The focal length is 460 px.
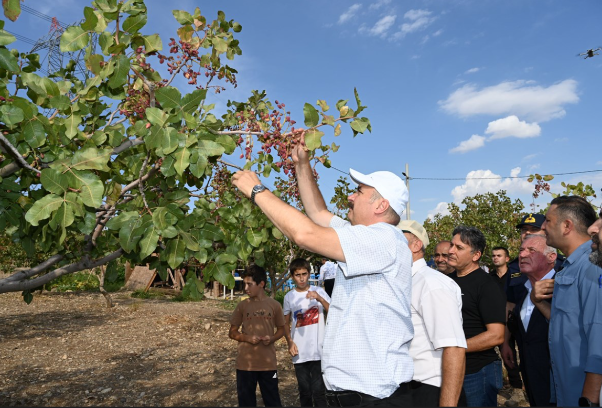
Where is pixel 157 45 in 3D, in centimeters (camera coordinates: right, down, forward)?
(-80, -88, 257)

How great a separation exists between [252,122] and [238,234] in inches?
34.7

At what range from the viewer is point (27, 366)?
924cm

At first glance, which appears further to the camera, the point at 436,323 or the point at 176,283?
the point at 176,283

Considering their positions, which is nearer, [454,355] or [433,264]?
[454,355]

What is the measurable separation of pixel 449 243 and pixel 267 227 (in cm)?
236

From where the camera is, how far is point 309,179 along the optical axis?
265cm

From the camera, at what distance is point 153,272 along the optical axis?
23.6 meters

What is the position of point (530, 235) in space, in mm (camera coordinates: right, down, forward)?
(2058, 279, 4129)

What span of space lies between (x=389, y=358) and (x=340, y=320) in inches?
10.6

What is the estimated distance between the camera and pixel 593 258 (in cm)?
249

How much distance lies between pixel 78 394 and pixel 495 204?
13.7m

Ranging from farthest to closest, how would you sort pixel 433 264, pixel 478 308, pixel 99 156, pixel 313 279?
pixel 313 279 > pixel 433 264 > pixel 478 308 > pixel 99 156

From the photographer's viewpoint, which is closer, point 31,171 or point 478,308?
point 31,171

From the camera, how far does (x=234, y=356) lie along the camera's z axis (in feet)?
32.3

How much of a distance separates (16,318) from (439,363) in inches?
632

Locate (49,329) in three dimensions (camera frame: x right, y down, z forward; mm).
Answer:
(-7136, 3564, 13094)

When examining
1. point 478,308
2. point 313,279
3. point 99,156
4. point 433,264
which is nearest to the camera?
point 99,156

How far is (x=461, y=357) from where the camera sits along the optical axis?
2.59 m

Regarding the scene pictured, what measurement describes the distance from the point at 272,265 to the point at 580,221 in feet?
28.3

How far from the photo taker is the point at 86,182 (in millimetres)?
2230

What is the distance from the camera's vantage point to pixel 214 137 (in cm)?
254

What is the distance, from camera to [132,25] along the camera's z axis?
2.43 metres
